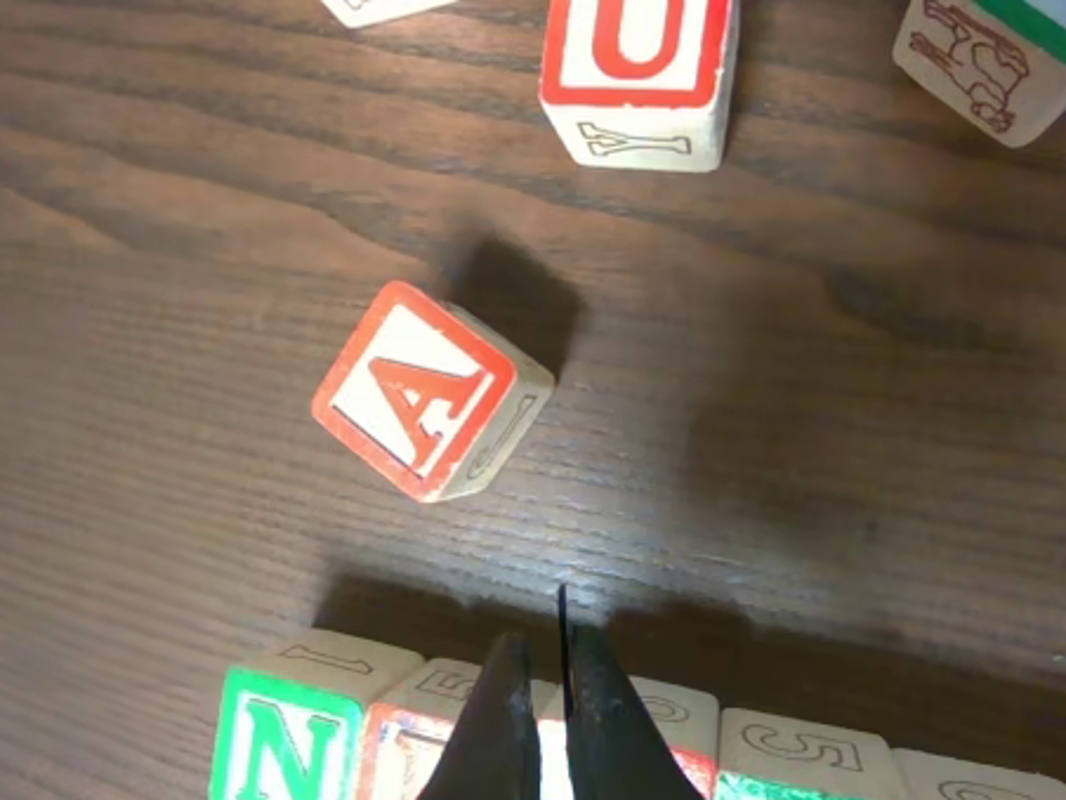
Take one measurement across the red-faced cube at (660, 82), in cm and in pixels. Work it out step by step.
Real size: about 3.1 cm
Edges: (543, 76), (729, 87)
Size in the image = sqrt((729 - 543)^2 + (87 - 76)^2) = 186 px
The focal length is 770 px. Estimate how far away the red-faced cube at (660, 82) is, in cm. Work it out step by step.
Depth = focal length * real size / size in the image = 770 * 3.1 / 186 = 12.8 cm
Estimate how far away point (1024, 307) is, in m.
0.14
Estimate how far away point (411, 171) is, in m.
0.17
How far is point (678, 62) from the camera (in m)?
0.12
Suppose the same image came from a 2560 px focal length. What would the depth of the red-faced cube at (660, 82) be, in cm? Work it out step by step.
Depth = focal length * real size / size in the image = 2560 * 3.1 / 186 = 42.7 cm
